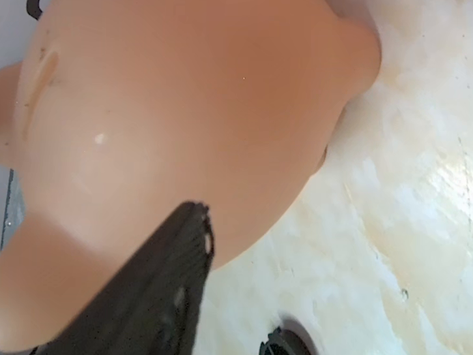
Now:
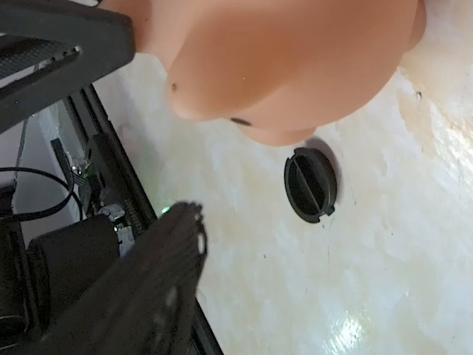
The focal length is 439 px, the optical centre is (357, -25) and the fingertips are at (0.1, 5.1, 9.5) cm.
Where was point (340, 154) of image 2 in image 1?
[320, 346]
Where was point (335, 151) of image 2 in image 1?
[315, 340]
